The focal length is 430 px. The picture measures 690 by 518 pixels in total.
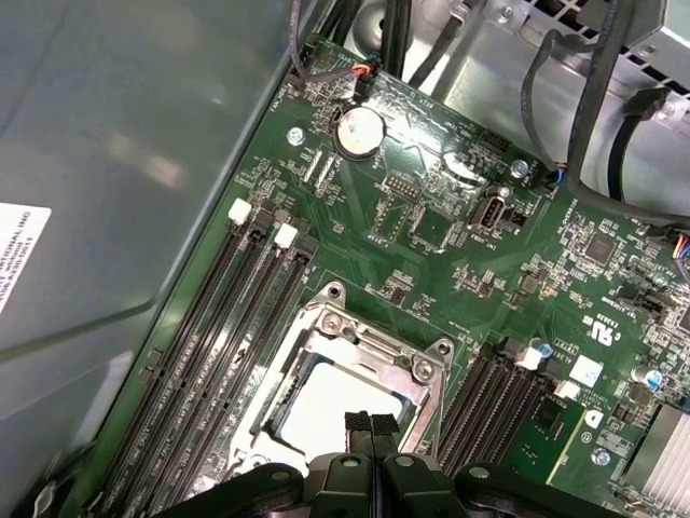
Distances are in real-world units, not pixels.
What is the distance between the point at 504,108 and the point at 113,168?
176 millimetres

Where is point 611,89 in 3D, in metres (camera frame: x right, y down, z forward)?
(0.131, -0.086, 0.206)

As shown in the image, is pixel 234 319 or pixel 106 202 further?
pixel 234 319

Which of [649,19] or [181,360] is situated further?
[181,360]

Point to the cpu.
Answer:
[340,405]

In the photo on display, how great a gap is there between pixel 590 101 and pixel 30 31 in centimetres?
14.6

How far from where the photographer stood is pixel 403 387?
186 mm

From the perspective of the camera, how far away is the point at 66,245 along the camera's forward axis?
0.312 feet

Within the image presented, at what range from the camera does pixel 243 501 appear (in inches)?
3.56

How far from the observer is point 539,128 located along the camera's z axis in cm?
20.6

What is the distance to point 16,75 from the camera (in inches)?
2.42

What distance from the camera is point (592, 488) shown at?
20.1cm

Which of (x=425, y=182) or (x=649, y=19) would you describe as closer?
(x=649, y=19)

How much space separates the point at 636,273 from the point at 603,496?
10.8 centimetres

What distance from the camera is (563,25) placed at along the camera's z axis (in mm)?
197

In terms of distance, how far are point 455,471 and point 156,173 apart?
17.4cm

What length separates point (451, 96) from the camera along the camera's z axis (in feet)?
0.667

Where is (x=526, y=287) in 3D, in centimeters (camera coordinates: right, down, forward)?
(8.2, 1.0, 19.2)
